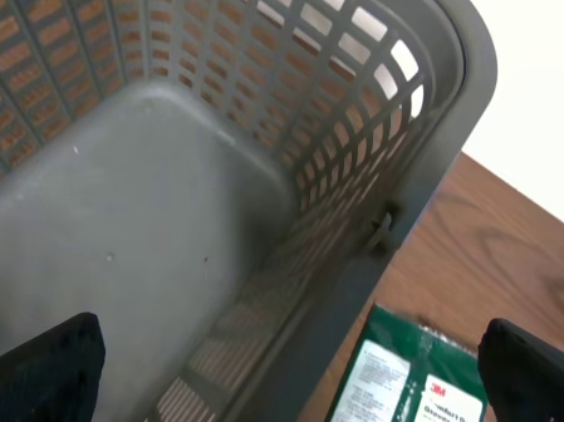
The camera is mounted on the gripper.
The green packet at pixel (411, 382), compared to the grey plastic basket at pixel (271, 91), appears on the right side in the image.
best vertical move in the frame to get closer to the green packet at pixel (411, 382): down
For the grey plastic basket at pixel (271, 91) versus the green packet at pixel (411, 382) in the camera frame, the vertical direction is up.
